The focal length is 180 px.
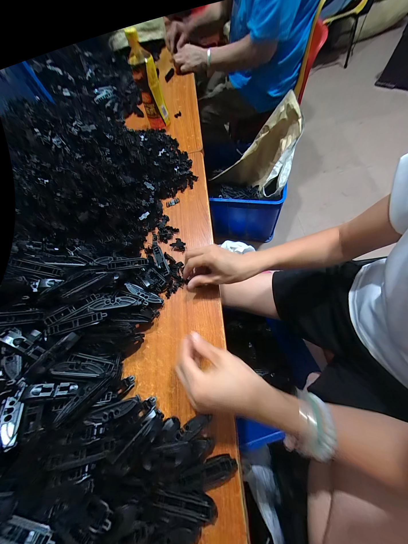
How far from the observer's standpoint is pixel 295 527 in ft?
1.597

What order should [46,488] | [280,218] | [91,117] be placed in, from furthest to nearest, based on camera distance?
[280,218] → [91,117] → [46,488]

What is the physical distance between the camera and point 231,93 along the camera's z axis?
73.9cm

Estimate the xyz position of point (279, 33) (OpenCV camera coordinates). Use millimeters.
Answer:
(230, -724, 532)

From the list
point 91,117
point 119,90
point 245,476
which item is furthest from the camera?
point 119,90

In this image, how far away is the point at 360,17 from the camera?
119.5 cm

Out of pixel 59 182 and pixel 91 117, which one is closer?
pixel 59 182

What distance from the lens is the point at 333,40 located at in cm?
118.9

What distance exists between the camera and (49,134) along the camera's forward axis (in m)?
0.326

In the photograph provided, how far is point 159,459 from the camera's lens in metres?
0.220

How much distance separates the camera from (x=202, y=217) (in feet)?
1.328

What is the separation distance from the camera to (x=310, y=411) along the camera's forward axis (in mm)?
204

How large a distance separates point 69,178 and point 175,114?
49.2 centimetres

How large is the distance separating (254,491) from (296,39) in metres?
1.376

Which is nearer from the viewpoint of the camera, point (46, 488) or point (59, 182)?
point (46, 488)

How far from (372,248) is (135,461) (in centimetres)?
46.1

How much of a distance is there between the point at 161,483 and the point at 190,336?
0.589 ft

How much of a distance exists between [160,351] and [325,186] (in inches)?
53.30

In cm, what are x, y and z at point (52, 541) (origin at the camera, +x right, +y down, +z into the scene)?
(-15.9, 28.2, 18.4)

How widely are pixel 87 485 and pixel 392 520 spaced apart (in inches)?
14.08

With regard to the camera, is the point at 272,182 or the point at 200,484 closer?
the point at 200,484

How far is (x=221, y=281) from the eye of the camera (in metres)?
0.295

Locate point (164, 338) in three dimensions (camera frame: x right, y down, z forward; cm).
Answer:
(-7.1, 11.9, 31.3)
